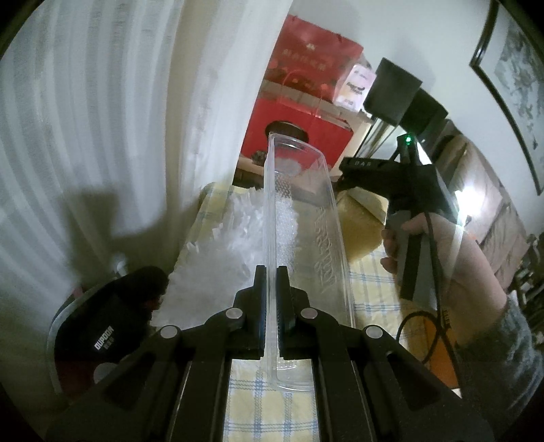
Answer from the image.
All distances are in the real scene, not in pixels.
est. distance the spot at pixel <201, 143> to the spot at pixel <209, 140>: 15 millimetres
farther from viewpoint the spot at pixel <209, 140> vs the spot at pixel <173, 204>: the spot at pixel <173, 204>
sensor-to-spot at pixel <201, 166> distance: 261 millimetres
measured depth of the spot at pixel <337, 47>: 394 millimetres
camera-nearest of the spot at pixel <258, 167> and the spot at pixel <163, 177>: the spot at pixel <163, 177>
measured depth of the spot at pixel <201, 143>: 231 millimetres
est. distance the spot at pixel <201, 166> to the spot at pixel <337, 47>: 488 millimetres
